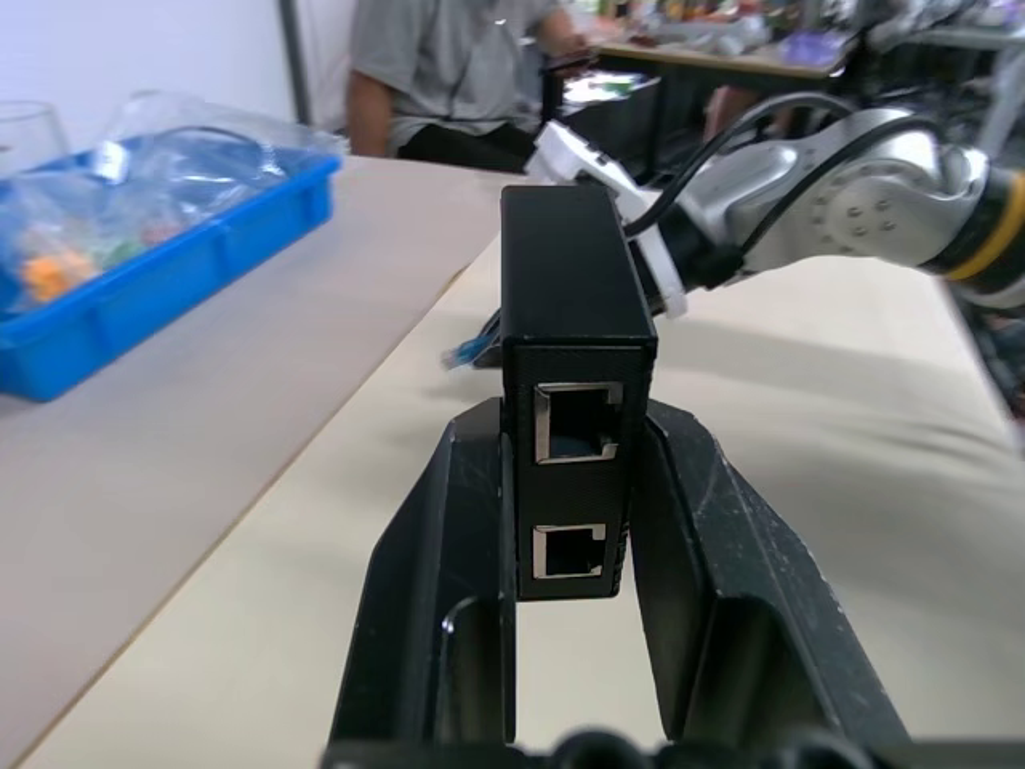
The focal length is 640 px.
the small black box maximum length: 6.8 centimeters
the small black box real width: 1.8 centimeters
